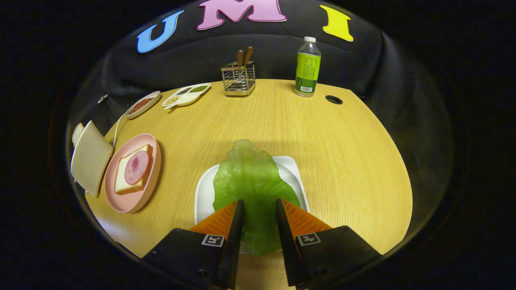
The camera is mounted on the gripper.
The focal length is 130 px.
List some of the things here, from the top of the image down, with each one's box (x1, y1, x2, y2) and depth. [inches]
green labeled bottle: [294, 37, 321, 97]; 8.9 in
metal wire basket: [221, 61, 256, 96]; 12.7 in
white divided plate: [162, 83, 211, 107]; 14.0 in
white divided plate: [194, 156, 310, 253]; 7.0 in

